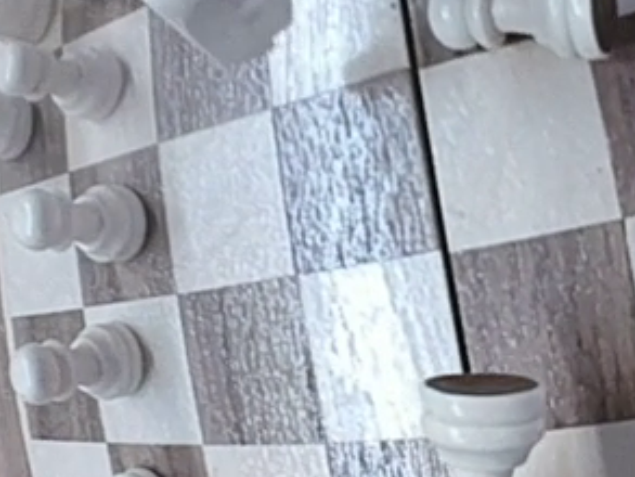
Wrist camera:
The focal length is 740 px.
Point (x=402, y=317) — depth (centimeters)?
approximately 12.1 cm

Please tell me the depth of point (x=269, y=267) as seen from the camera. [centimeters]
approximately 13.4 cm

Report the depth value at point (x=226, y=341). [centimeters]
approximately 14.0 cm

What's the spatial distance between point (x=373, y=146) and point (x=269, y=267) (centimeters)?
approximately 3.0 cm

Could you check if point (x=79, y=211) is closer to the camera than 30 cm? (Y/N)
Y

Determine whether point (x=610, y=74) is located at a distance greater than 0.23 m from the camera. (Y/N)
N

